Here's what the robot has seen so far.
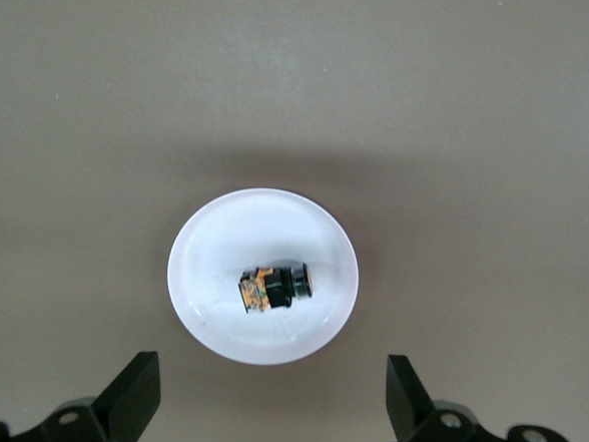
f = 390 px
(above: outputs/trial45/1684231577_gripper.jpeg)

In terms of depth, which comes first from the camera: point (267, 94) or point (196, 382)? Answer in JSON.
{"value": "point (267, 94)"}

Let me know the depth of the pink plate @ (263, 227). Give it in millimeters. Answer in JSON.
{"value_mm": 374}

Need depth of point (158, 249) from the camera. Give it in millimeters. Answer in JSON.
{"value_mm": 383}

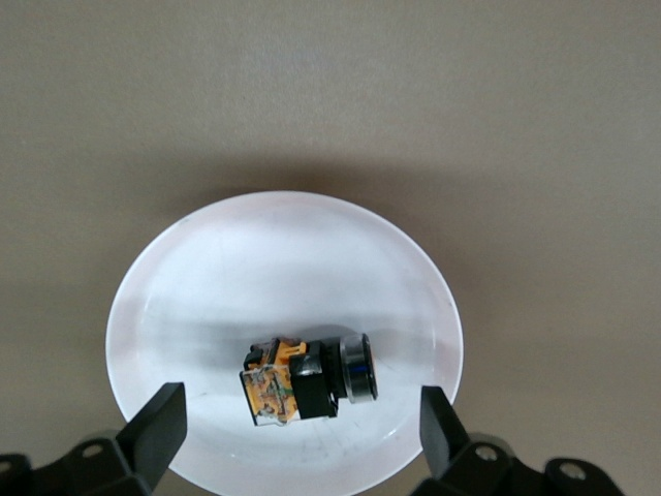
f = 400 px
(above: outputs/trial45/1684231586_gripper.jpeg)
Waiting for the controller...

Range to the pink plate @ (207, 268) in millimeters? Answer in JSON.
{"value_mm": 204}

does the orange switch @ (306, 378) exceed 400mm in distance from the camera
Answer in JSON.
{"value": false}

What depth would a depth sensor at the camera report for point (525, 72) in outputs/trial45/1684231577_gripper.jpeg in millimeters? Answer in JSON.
{"value_mm": 341}

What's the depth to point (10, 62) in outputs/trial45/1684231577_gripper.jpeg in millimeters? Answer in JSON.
{"value_mm": 338}

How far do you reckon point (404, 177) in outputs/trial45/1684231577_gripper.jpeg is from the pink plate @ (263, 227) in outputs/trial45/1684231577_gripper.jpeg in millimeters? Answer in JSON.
{"value_mm": 141}

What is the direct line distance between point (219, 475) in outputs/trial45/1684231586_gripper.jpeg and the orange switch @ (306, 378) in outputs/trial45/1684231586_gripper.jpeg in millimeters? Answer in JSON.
{"value_mm": 95}

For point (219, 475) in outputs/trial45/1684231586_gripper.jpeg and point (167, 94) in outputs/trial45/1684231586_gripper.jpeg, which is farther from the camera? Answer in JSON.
{"value": "point (219, 475) in outputs/trial45/1684231586_gripper.jpeg"}

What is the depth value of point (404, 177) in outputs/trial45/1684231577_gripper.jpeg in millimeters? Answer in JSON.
{"value_mm": 366}

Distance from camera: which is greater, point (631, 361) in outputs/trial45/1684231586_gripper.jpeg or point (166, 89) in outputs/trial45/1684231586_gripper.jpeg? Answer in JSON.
{"value": "point (631, 361) in outputs/trial45/1684231586_gripper.jpeg"}

